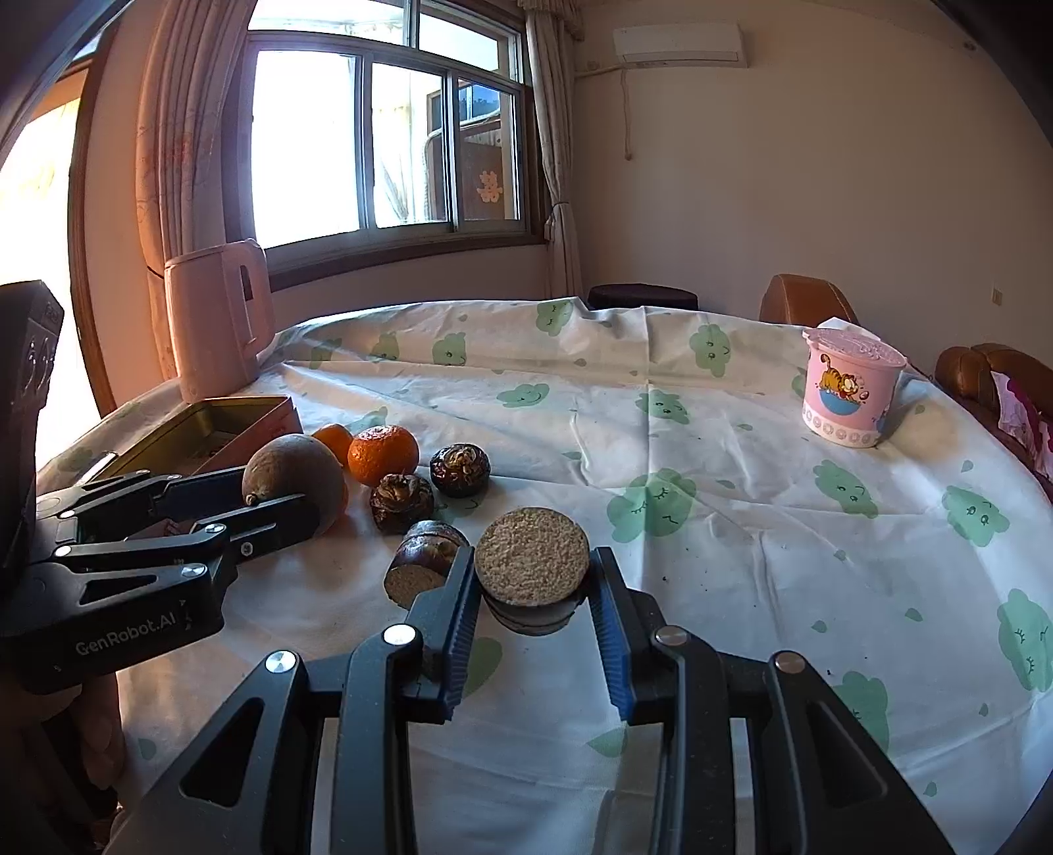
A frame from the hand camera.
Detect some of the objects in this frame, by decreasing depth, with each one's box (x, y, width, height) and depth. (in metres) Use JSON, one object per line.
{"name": "black round stool", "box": [587, 283, 112, 28], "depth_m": 1.919}
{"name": "brown leather chair", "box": [759, 274, 100, 53], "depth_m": 1.043}
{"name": "pink electric kettle", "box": [165, 239, 110, 164], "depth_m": 0.404}
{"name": "pink paper cup", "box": [802, 329, 105, 119], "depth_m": 0.243}
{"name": "dark dried mushroom", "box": [430, 443, 61, 55], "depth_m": 0.233}
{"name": "dark dried mushroom", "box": [369, 474, 65, 60], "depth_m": 0.208}

